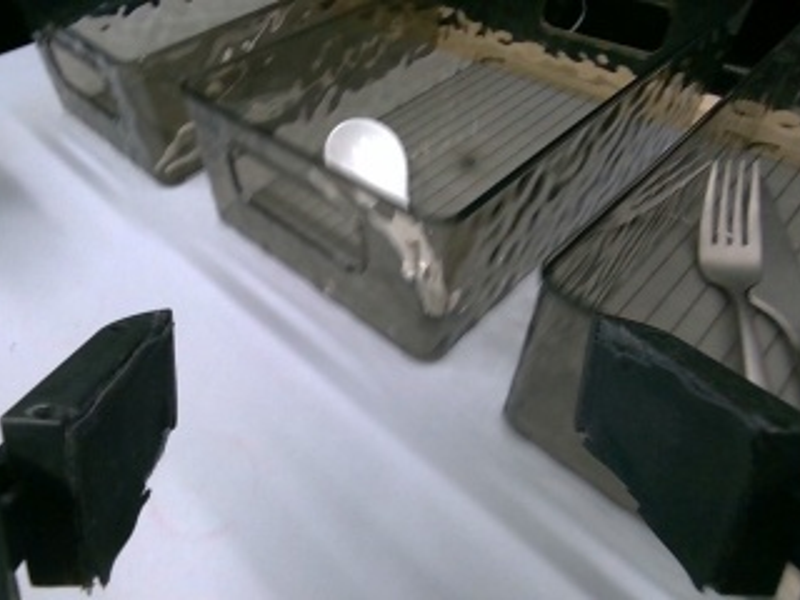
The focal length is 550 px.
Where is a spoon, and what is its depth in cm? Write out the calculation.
Pixel: (363, 153)
Opposite edges: (331, 131), (405, 172)
Size in the image = sqrt((405 - 331)^2 + (172 - 131)^2) = 85 px
Real size: about 4.9 cm
Depth = focal length * real size / size in the image = 550 * 4.9 / 85 = 31.7 cm
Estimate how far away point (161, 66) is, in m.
0.277
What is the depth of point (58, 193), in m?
0.332
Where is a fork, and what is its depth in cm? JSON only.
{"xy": [728, 231], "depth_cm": 25.1}
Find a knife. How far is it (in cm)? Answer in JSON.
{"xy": [781, 296], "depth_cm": 23.1}
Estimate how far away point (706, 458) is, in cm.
6.7
